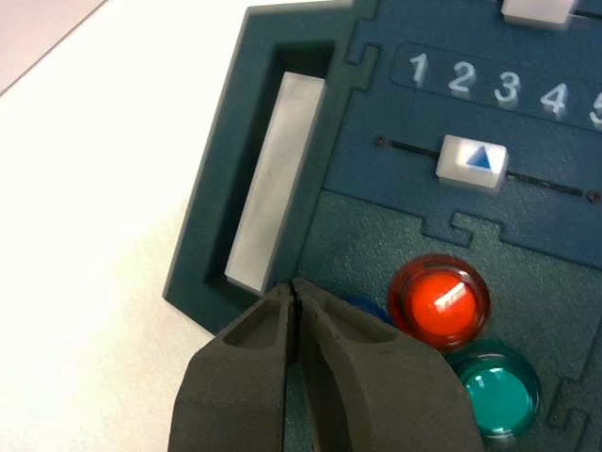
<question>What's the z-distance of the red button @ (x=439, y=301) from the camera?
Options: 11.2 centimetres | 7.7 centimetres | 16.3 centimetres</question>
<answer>11.2 centimetres</answer>
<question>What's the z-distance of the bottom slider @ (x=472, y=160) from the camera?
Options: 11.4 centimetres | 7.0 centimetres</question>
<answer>11.4 centimetres</answer>
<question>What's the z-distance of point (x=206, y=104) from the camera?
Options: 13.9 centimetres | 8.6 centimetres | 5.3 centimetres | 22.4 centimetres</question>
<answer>22.4 centimetres</answer>
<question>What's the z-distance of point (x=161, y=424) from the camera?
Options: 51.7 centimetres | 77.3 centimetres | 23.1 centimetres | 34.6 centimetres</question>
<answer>23.1 centimetres</answer>
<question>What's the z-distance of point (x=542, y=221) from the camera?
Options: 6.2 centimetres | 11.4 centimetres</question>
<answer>11.4 centimetres</answer>
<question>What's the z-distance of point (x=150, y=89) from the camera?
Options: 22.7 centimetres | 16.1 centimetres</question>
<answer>22.7 centimetres</answer>
